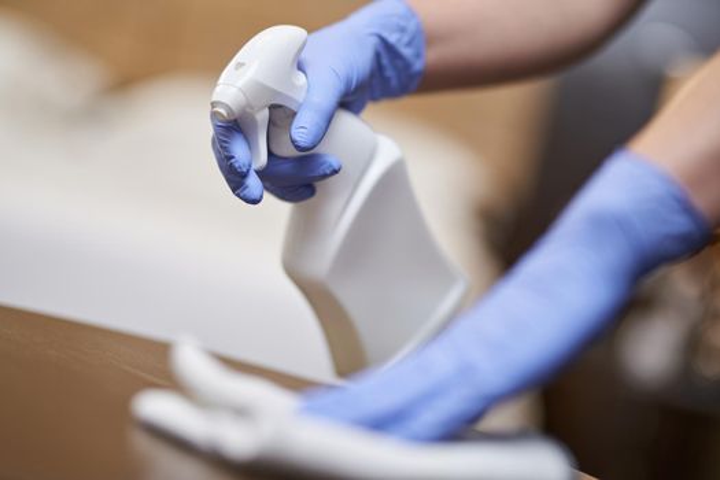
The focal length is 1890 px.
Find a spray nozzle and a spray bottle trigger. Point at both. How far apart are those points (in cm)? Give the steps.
Spray nozzle: at (261, 85), depth: about 123.1 cm
Spray bottle trigger: at (255, 135), depth: about 125.9 cm
Offset across the image: about 3.1 cm
Depth offset = 125.9 - 123.1 = 2.8 cm
Total distance = sqrt(offset across the image^2 + depth offset^2) = sqrt(3.1^2 + 2.8^2) = 4.2 cm
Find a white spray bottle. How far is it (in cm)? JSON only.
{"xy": [346, 216], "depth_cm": 134.3}
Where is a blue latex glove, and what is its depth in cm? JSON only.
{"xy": [531, 307], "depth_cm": 110.3}
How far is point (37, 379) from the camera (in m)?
1.130
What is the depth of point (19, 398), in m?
1.093
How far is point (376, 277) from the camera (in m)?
1.404
